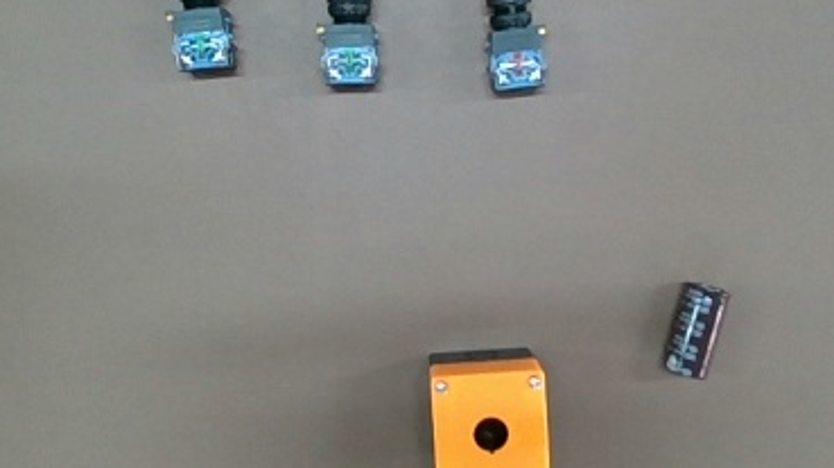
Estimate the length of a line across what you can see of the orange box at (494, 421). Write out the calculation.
Actual size ≈ 7.0 cm
Edge pixels: (434, 425), (544, 419)
Apparent size = √((544 − 434)² + (425 − 419)²) = 110 px
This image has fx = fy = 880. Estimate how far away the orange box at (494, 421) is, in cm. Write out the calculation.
Depth = focal length × actual size / apparent size = 880 × 7.0 / 110 = 56.0 cm
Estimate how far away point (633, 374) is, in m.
0.613
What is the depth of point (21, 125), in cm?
59.6
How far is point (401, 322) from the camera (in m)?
0.608
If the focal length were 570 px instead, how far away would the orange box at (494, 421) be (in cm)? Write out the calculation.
Depth = focal length × actual size / apparent size = 570 × 7.0 / 110 = 36.3 cm
